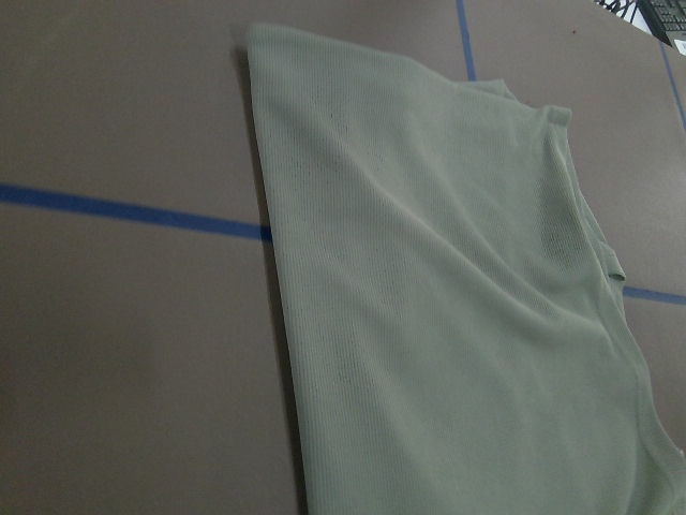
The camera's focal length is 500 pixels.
What's the distance from my viewpoint to the point at (85, 390)? Answer in a sentence.
The estimated depth of the point at (85, 390) from the camera is 9.0 inches.
Of the point at (584, 158) and the point at (682, 72), which one is farther from the camera? Answer in a sentence.
Comparing how far the point at (682, 72) and the point at (584, 158) are from the camera, the farther is the point at (682, 72).
Estimate depth: the point at (187, 196). Answer in a sentence.
The range from the camera to the point at (187, 196) is 11.1 inches.
